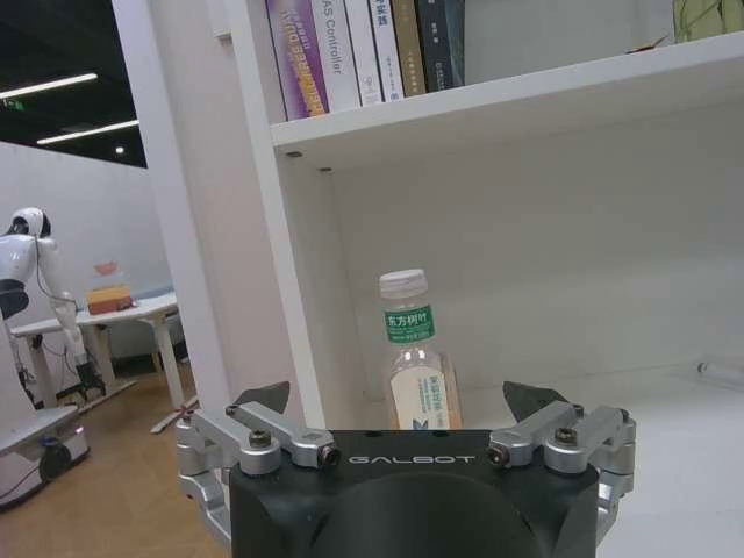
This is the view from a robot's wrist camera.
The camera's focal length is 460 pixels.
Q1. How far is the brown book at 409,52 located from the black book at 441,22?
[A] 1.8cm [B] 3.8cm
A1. B

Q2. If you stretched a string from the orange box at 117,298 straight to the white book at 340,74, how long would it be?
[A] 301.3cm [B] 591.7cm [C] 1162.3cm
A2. A

